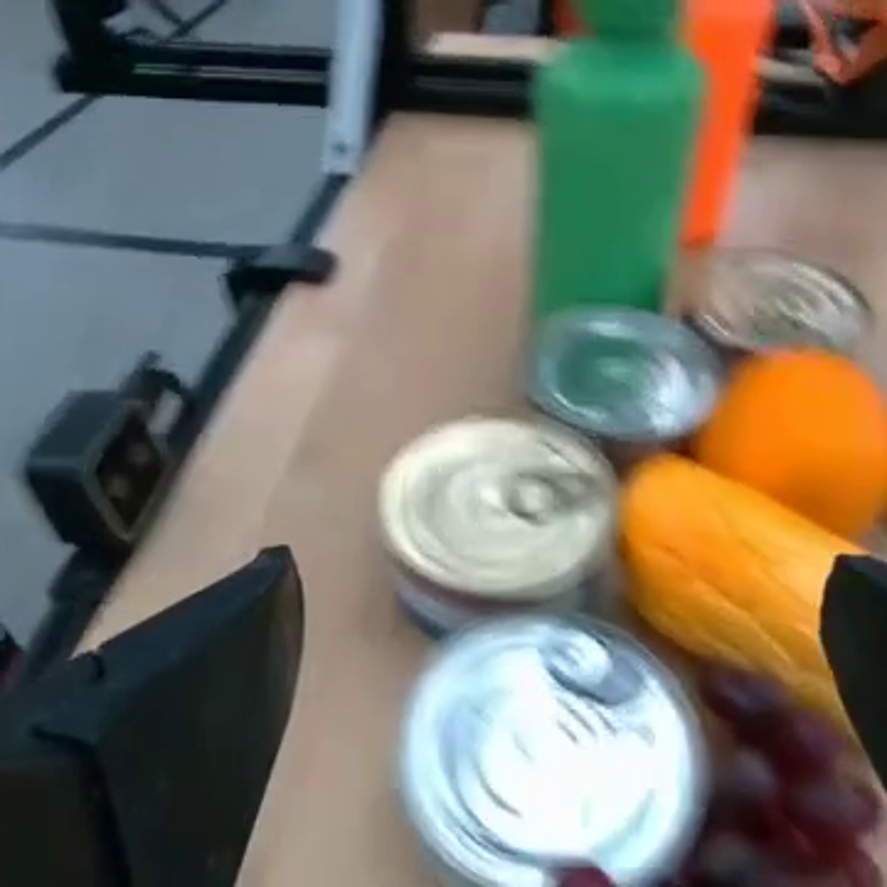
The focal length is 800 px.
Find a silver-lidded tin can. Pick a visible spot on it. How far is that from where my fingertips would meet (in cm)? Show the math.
Where the fingertips would meet: at (560, 584), depth ≈ 10.9 cm
Silver-lidded tin can: at (553, 735), depth ≈ 23.0 cm
Forward = object depth - fingertip depth = 23.0 - 10.9 = 12.1 cm
Right of the fingertips ≈ 1.0 cm
Down from the fingertips ≈ 6.4 cm
Straight-line distance = √(forward² + right² + down²) = √(12.1² + 1.0² + 6.4²) = 13.7 cm
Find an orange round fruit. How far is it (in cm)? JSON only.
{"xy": [799, 434], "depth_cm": 28.3}
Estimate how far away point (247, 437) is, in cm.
36.3
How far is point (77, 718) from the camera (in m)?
0.062
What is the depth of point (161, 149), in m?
2.496
